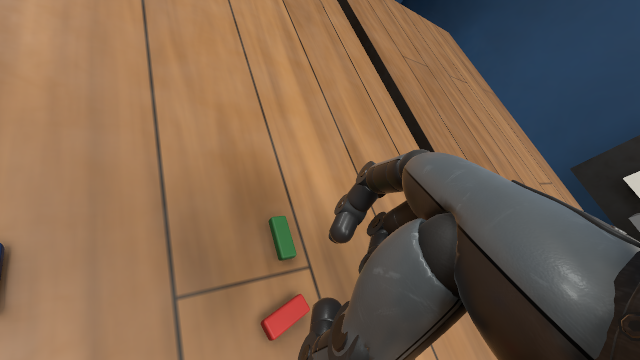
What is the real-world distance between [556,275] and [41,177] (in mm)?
237

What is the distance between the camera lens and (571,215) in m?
0.066

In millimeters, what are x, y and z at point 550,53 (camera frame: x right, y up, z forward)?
(1215, 667, 1508)

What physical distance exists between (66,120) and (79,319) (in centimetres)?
12.9

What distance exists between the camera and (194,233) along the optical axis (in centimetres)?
19.8

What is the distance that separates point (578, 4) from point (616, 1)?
141 mm

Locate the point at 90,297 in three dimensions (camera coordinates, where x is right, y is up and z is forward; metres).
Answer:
(-0.122, -0.062, 0.152)

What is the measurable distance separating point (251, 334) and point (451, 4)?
2359 millimetres

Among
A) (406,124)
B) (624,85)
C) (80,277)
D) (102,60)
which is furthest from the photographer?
(624,85)

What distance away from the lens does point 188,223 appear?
199 millimetres

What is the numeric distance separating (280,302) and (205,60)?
0.245 meters

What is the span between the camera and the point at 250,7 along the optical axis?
396 mm

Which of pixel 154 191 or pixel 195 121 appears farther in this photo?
pixel 195 121

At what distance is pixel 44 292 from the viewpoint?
144mm

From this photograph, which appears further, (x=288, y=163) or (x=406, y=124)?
(x=406, y=124)

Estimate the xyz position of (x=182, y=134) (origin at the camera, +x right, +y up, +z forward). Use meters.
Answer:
(-0.112, 0.037, 0.233)

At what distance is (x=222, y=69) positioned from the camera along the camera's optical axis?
30.0 centimetres

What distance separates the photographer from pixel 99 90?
0.215 m

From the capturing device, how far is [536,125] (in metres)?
1.558

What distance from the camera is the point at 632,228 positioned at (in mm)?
1095

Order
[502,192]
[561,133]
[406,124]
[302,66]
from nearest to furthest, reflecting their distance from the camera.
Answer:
[502,192] → [302,66] → [406,124] → [561,133]

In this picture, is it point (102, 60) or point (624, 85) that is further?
point (624, 85)

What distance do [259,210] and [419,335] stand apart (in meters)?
0.172
